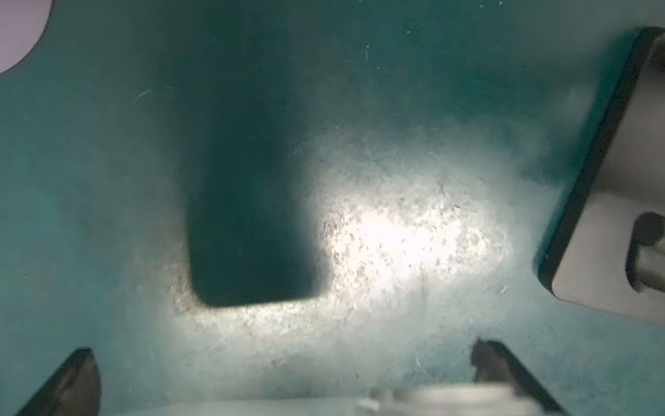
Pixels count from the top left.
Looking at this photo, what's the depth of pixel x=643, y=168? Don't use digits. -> two hundred twenty millimetres
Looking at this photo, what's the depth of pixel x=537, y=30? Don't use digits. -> one hundred ninety-six millimetres
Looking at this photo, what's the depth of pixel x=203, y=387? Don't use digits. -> two hundred thirty millimetres
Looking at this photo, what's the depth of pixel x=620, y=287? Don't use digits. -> two hundred forty-three millimetres
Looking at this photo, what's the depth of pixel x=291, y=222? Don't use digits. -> two hundred seven millimetres
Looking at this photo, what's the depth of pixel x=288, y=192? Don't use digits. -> two hundred one millimetres
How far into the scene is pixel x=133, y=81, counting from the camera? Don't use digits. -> one hundred seventy-two millimetres
